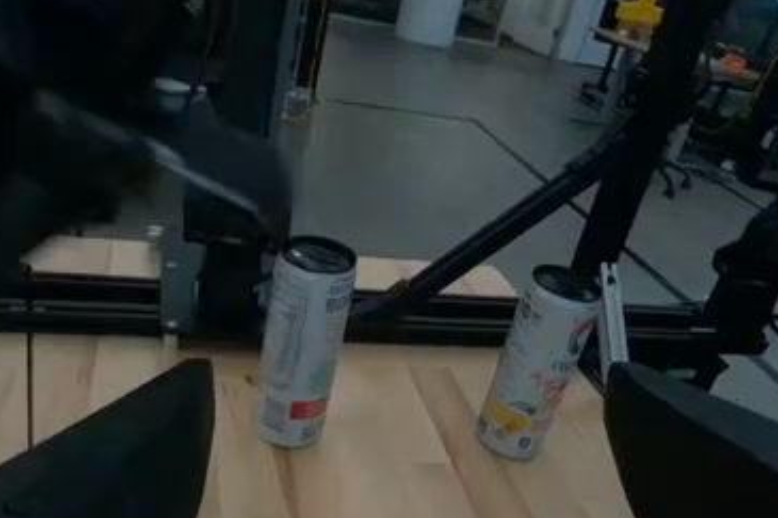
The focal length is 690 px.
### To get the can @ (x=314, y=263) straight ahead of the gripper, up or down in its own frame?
down

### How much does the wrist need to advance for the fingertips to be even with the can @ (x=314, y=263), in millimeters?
347

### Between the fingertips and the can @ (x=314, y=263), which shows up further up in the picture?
the can @ (x=314, y=263)

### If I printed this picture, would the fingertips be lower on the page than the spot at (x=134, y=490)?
no

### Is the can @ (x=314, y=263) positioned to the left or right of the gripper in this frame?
left

